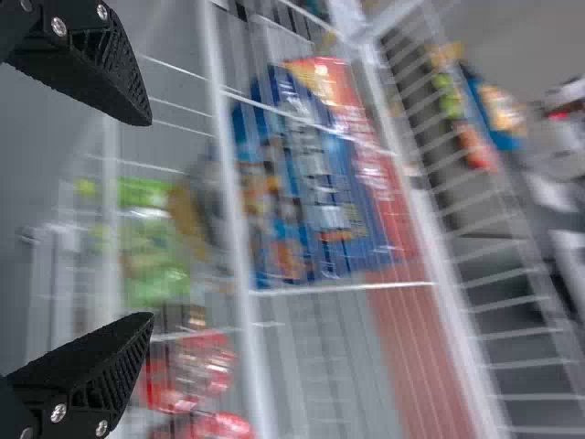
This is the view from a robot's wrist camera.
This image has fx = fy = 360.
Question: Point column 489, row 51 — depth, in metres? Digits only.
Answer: 1.571

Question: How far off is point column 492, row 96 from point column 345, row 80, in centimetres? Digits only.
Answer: 110.0

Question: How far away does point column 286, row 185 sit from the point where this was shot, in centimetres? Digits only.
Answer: 41.4

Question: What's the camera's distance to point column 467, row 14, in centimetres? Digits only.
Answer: 145.2

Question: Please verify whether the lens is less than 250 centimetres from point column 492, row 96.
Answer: yes

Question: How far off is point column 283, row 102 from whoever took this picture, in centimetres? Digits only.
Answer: 42.5

